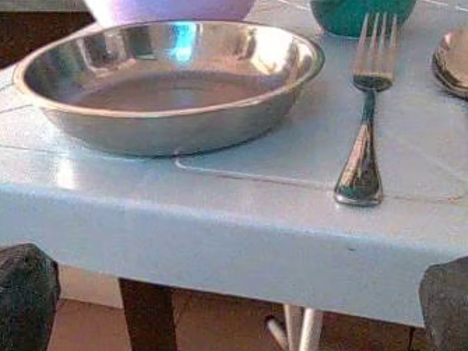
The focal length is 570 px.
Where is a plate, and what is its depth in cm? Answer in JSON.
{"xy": [171, 81], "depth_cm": 34.0}
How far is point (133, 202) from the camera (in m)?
0.233
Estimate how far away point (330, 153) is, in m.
0.258
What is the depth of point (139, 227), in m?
0.237
